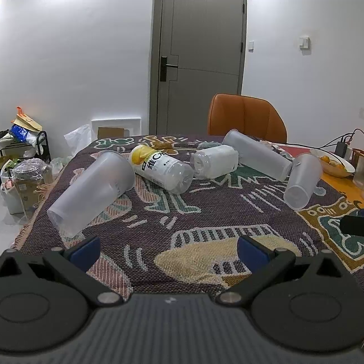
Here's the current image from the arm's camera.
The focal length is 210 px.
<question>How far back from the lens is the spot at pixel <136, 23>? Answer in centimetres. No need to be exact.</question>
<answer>136 cm</answer>
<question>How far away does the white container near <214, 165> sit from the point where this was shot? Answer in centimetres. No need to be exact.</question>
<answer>43 cm</answer>
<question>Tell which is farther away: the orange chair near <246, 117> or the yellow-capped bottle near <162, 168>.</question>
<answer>the orange chair</answer>
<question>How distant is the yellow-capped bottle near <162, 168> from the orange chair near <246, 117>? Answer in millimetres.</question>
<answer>809 mm</answer>
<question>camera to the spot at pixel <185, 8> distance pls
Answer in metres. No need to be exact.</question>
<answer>1.36 m</answer>
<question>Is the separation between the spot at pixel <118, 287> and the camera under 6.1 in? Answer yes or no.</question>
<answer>no</answer>
